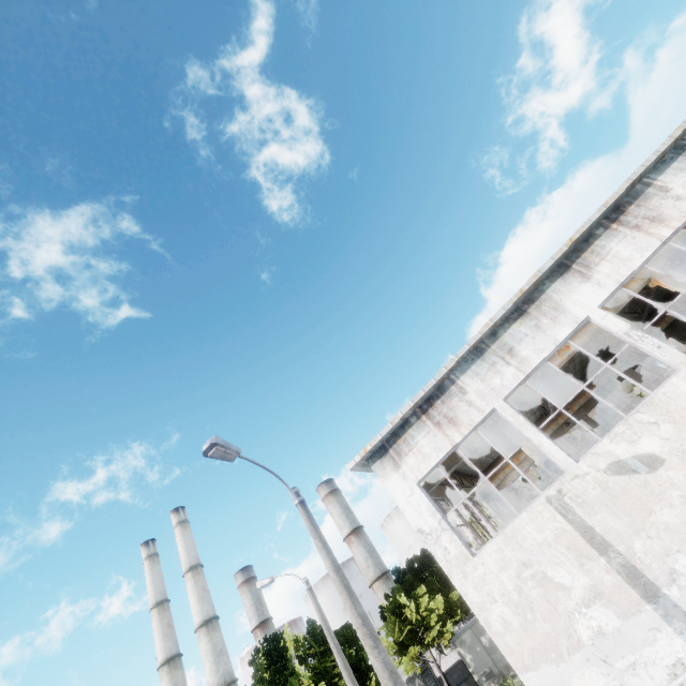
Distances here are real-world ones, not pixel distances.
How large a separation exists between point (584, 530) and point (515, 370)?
4729 mm

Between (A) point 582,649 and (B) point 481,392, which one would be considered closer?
(A) point 582,649

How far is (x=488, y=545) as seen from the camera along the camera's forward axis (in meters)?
10.1

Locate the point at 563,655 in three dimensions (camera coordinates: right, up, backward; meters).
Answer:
(5.49, -7.79, -8.55)

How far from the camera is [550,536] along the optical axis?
9.47 metres

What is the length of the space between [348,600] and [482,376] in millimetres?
7873

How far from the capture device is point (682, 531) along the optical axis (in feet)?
27.0

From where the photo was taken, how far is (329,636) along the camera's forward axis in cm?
1356

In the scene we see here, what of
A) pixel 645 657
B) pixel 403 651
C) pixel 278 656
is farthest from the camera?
pixel 403 651

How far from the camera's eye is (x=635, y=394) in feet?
98.5

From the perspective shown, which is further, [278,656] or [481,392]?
[278,656]

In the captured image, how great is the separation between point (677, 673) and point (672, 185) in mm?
13050

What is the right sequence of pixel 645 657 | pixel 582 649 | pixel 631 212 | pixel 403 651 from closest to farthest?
pixel 645 657, pixel 582 649, pixel 631 212, pixel 403 651

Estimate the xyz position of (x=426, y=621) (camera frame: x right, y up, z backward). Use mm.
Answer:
(5998, -20083, -24766)

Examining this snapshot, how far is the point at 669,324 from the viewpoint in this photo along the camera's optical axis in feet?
72.3

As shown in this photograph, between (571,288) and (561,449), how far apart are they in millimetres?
5229

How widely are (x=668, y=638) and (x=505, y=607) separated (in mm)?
3399

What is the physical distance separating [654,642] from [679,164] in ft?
44.1

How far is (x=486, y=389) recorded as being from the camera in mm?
11711

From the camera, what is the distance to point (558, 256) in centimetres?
1154

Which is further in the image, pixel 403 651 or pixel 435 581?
pixel 435 581

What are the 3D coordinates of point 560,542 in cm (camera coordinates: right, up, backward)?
(589, -543, -931)

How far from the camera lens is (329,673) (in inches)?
850
